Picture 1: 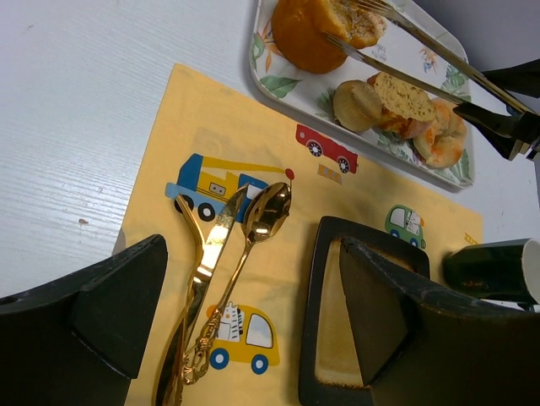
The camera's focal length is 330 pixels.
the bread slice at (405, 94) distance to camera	459 mm
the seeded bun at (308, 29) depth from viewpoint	373 mm
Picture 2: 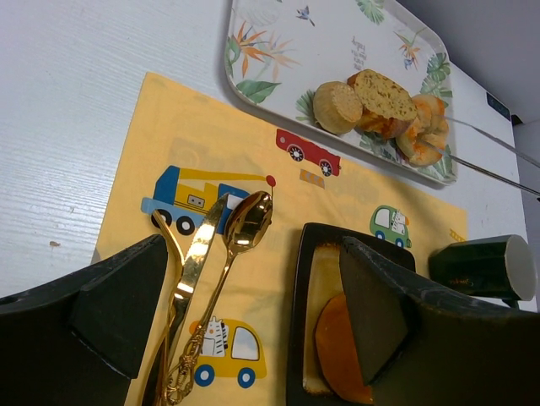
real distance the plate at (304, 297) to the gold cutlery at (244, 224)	99 mm
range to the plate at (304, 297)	342 mm
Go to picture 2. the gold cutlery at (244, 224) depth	322 mm
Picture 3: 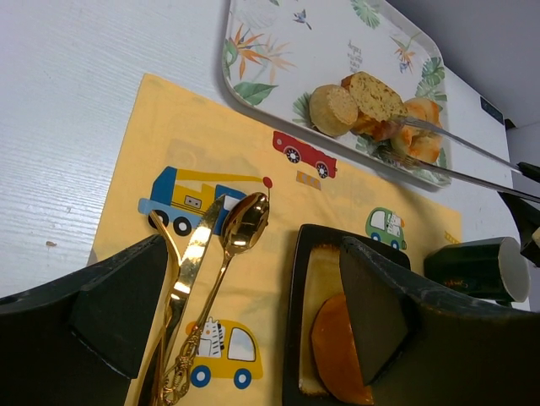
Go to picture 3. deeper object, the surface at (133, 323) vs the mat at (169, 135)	The mat at (169, 135)
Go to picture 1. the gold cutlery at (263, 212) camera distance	329 mm
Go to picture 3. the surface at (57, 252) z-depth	256 mm
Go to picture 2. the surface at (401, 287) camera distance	86 mm
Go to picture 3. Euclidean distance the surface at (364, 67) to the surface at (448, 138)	217 mm
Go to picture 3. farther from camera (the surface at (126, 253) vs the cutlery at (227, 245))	The cutlery at (227, 245)
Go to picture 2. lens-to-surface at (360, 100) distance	434 mm
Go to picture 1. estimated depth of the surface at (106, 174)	283 mm
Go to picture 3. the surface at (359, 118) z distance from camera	448 mm
